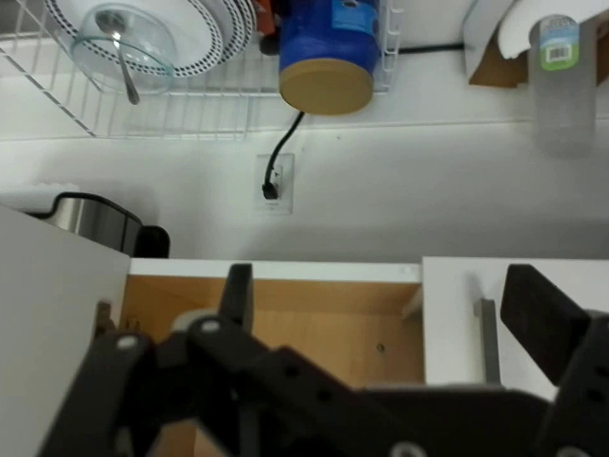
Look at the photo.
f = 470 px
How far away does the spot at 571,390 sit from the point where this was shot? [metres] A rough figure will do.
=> 0.09 metres
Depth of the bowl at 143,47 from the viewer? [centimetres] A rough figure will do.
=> 72 centimetres
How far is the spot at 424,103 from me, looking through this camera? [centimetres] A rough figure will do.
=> 84 centimetres
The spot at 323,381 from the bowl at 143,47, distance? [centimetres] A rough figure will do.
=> 75 centimetres
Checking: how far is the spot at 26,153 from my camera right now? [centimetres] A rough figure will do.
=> 92 centimetres
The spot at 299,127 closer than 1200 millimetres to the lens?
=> yes
